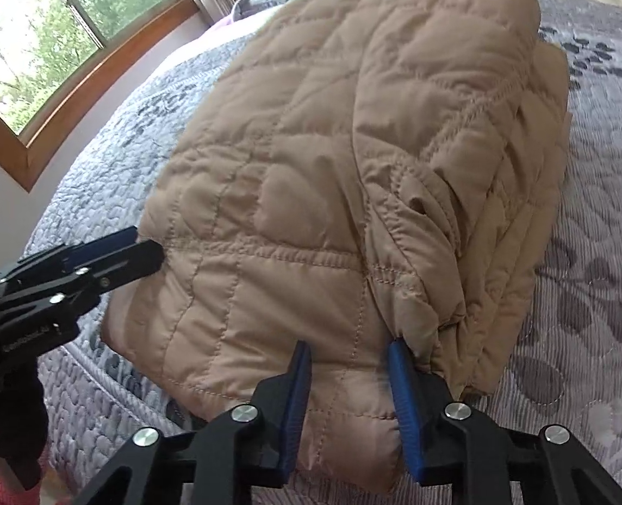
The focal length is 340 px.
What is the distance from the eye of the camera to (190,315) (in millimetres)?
156

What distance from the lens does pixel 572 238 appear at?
143mm

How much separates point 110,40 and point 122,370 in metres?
1.80

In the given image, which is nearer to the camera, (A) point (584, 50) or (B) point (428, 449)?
(B) point (428, 449)

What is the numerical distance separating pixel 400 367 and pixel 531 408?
83mm

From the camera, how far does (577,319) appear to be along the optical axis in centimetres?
12.3

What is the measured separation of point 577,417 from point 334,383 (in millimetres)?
117

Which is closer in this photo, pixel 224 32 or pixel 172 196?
pixel 172 196

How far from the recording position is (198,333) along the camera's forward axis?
150 mm

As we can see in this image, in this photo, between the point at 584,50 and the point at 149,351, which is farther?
the point at 584,50

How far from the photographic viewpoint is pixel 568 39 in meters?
0.23

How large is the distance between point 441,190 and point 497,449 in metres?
0.09

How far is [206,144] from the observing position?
18.6cm

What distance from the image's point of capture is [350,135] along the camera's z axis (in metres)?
0.14

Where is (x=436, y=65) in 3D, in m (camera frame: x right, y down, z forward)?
(0.053, -0.085, 0.124)

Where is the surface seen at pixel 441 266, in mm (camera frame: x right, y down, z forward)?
(44, 5, 106)

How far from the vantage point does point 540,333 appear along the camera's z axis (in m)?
0.13

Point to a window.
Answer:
[41, 20]
